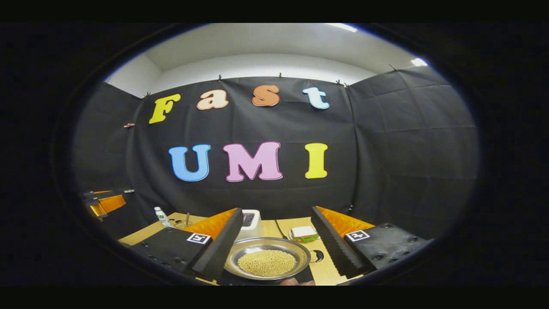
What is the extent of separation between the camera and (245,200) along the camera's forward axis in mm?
760

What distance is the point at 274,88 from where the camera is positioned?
28.19 inches

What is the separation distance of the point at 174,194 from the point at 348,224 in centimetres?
105.4

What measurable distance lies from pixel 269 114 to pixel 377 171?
2.770 feet

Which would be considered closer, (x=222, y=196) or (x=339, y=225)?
(x=339, y=225)

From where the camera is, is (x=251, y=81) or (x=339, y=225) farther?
(x=251, y=81)

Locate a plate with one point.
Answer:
[291,235]

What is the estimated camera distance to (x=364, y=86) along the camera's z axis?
572 mm

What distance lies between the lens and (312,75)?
2.392 feet

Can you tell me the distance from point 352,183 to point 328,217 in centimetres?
87.7

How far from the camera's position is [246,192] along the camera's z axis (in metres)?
0.756

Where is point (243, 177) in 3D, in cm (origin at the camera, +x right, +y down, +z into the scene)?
(-18.2, 8.7, 75.0)

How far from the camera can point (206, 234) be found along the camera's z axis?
7.6 centimetres

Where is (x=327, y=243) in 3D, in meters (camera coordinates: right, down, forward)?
(0.046, 0.078, 0.085)

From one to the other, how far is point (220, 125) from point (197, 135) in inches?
7.11

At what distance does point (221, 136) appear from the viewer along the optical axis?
719mm

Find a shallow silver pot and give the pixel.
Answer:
(296, 251)

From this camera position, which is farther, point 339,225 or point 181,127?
point 181,127

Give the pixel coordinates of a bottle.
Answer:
(161, 216)

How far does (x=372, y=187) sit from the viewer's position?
0.706 m
